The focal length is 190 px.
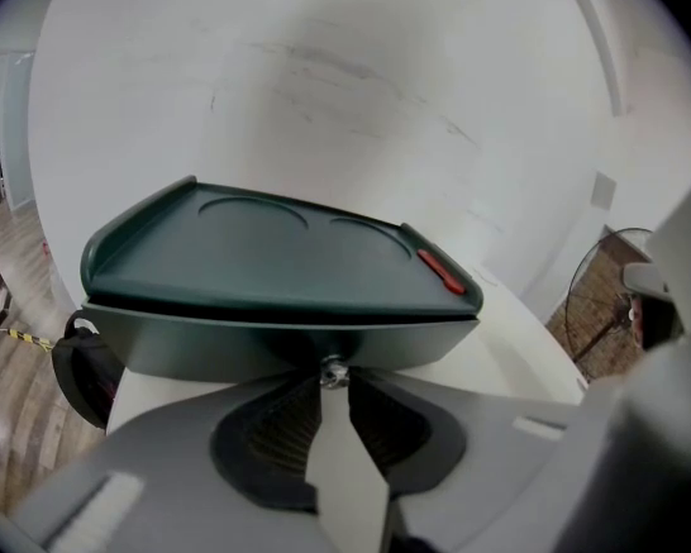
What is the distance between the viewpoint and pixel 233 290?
0.08 m

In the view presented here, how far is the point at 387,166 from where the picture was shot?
350 mm

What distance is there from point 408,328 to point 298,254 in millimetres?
82

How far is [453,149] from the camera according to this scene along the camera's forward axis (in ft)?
1.17

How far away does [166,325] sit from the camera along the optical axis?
56 millimetres

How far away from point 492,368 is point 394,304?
22.1 cm

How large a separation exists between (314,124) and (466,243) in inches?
21.22

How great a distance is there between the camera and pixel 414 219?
1.465 feet

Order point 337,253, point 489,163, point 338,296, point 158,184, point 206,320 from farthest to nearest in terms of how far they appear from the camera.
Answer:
point 489,163
point 158,184
point 337,253
point 338,296
point 206,320

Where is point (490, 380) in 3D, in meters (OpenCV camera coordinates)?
(0.181, 0.126, 0.190)

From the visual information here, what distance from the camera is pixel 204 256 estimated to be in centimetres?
8.9

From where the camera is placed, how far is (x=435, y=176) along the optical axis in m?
0.39

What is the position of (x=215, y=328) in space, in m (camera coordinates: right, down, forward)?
(-0.061, 0.025, 0.077)

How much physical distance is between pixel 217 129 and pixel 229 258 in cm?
29.8

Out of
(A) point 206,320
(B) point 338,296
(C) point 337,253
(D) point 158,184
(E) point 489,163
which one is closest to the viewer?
(A) point 206,320

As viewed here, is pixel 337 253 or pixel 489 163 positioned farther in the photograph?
pixel 489 163

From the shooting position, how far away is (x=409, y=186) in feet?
1.28

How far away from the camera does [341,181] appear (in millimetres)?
345

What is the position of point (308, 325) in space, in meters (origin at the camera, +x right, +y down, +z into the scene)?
(-0.019, 0.025, 0.093)

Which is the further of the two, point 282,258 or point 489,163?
point 489,163

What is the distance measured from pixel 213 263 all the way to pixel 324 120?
1.039 feet

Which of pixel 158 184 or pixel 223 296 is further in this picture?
pixel 158 184

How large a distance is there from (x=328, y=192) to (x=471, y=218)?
42.4 centimetres
